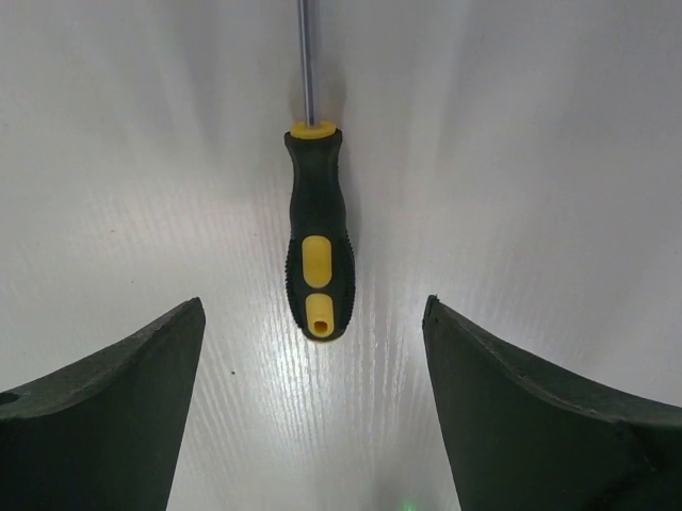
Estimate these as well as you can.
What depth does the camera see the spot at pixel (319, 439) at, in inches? 10.2 in
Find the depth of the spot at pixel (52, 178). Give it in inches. 6.2 in
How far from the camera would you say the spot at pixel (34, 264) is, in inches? 7.1 in
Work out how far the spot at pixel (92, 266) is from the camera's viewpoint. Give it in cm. 18.2 cm
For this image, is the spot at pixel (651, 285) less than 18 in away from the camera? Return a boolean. true
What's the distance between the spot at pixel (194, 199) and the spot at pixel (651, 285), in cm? 18.7 cm
